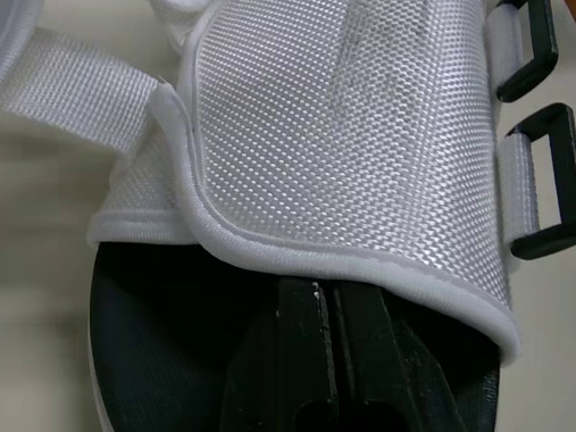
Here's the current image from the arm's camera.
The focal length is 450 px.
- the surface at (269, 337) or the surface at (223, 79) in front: The surface at (269, 337)
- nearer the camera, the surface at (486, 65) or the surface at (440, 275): The surface at (440, 275)
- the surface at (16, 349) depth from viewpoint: 118 millimeters
